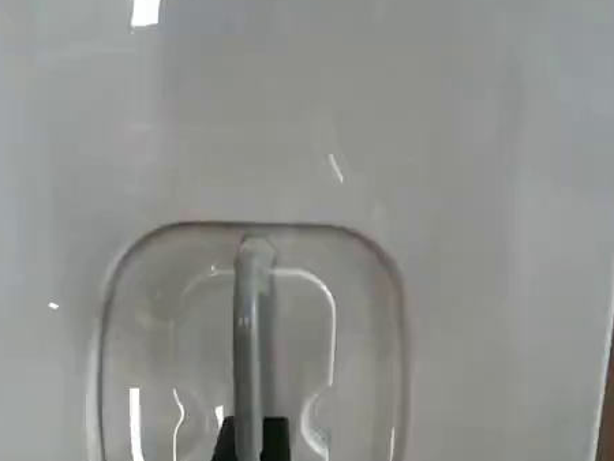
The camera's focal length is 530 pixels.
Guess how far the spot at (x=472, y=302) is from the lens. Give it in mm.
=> 163
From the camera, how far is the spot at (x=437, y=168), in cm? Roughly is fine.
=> 16
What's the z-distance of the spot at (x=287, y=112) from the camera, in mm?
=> 148
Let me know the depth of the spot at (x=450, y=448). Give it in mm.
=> 167
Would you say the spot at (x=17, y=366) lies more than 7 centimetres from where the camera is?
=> yes
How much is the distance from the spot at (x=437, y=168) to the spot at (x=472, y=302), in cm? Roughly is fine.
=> 4
